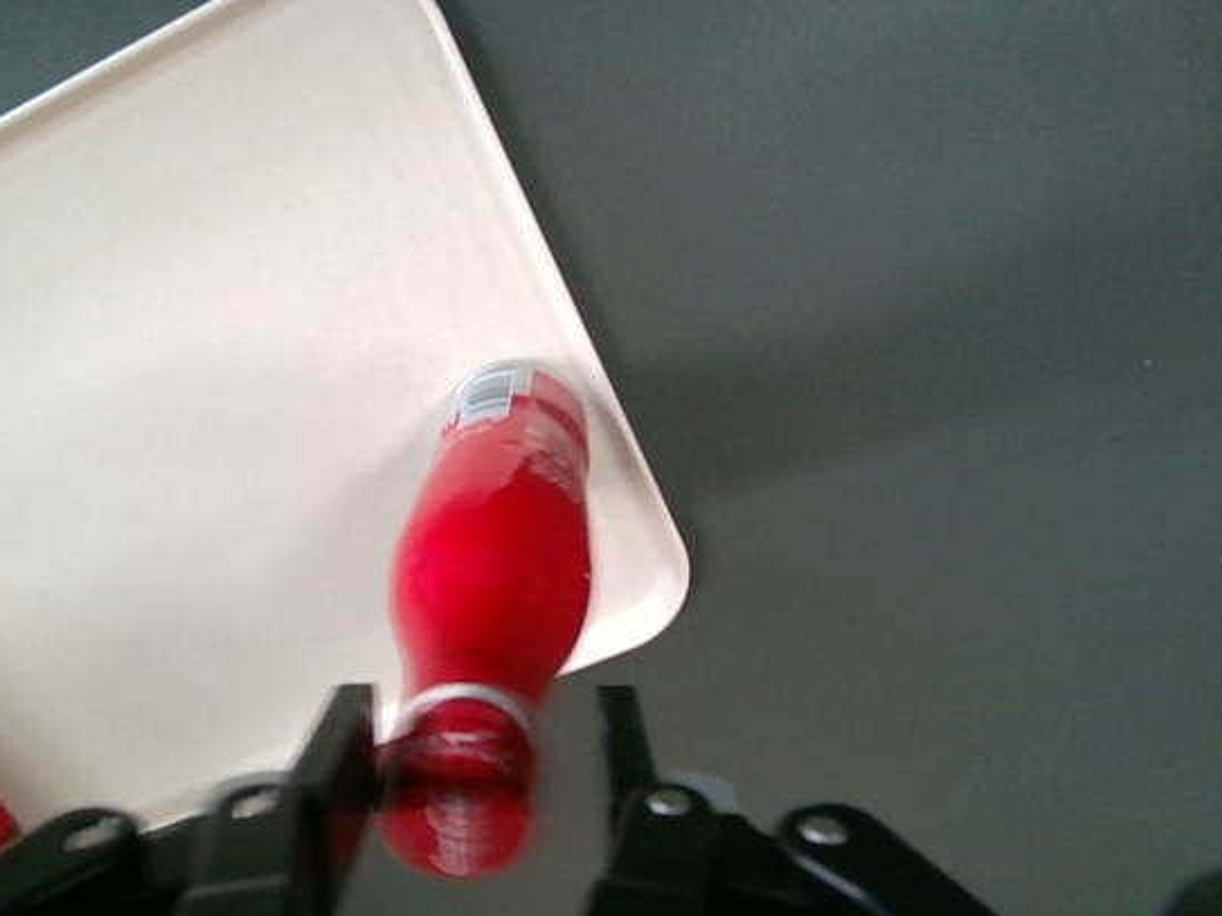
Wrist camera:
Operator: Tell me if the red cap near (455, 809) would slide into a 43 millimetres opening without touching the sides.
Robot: Yes
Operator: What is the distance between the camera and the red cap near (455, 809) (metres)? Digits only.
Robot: 0.143
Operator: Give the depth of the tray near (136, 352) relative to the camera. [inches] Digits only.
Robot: 12.1
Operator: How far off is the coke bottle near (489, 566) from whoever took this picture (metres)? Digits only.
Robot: 0.186
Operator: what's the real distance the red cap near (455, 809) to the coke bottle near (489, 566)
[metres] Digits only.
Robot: 0.055
